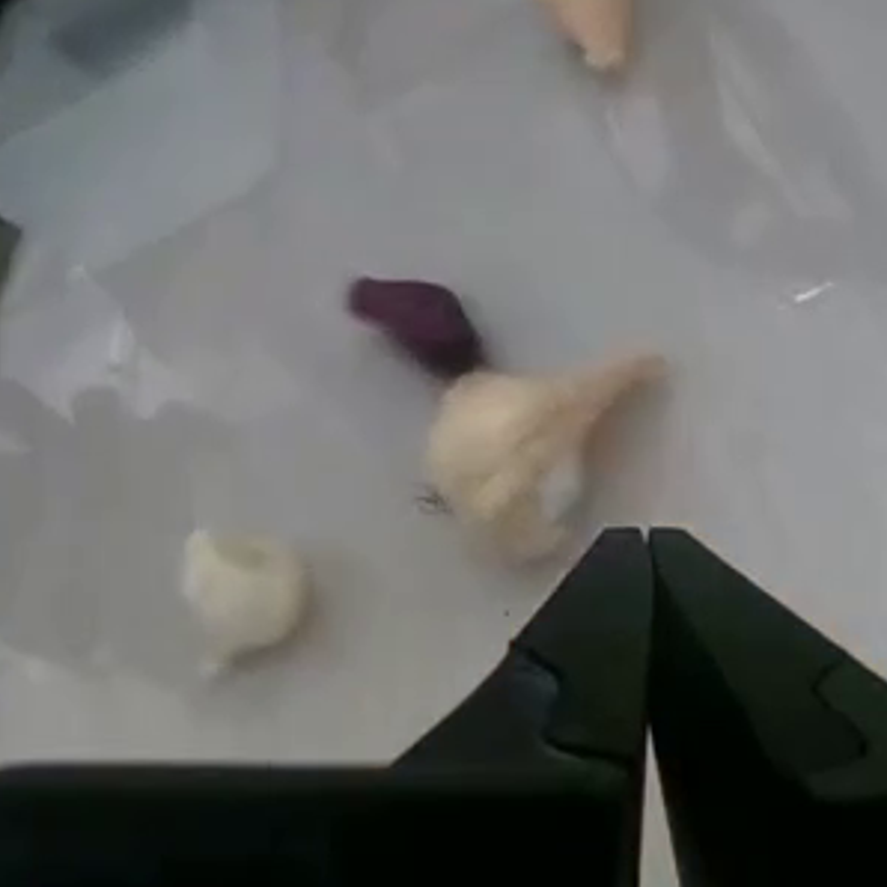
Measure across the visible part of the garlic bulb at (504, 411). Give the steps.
Real size ≈ 3.5 cm
Endpoints: (454, 382), (583, 457)
Apparent size = √((583 - 454)² + (457 - 382)²) = 149 px
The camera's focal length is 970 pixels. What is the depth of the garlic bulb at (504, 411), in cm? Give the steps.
Distance = focal length · real size / apparent size = 970 · 3.5 / 149 = 22.8 cm
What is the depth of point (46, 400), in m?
0.39
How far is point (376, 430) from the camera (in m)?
0.29
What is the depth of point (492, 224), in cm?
32.8
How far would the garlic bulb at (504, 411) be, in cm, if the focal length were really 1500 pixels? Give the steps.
Distance = focal length · real size / apparent size = 1500 · 3.5 / 149 = 35.2 cm
